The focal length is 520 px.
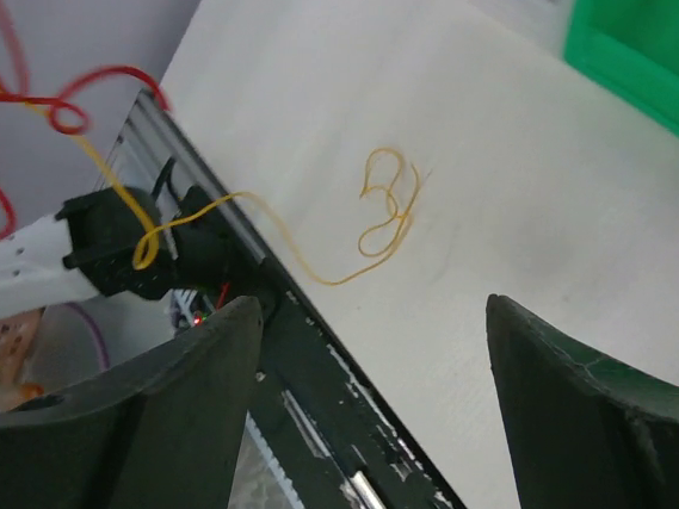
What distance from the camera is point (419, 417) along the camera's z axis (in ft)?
1.240

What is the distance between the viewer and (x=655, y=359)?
0.279 meters

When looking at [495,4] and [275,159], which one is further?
[275,159]

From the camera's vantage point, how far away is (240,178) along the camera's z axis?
1.804ft

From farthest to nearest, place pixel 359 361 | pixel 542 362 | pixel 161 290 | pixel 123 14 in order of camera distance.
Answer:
pixel 123 14 > pixel 161 290 > pixel 359 361 > pixel 542 362

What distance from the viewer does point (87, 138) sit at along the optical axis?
0.720 metres

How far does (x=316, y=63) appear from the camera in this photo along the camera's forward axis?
0.491 meters

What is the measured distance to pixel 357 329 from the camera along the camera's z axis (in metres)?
0.424

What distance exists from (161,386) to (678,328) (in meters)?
0.288

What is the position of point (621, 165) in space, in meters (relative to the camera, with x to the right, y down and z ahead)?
(0.172, -0.055, 0.302)

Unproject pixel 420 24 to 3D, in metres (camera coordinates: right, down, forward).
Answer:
(0.067, -0.189, 0.414)

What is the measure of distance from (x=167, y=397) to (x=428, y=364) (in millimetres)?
311

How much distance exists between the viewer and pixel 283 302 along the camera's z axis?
1.585 ft

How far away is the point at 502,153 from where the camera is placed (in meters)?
0.355

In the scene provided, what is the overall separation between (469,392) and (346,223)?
174 mm

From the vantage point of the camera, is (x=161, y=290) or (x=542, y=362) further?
(x=161, y=290)

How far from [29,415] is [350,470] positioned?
0.378m

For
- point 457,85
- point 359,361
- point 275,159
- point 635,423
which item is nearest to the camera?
point 635,423

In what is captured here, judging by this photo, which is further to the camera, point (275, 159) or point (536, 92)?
point (275, 159)

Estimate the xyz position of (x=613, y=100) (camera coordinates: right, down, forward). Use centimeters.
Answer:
(17.2, -9.6, 30.8)

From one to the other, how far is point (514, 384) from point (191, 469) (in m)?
0.071

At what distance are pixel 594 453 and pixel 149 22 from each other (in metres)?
0.729

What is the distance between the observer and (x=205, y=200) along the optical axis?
57.4cm
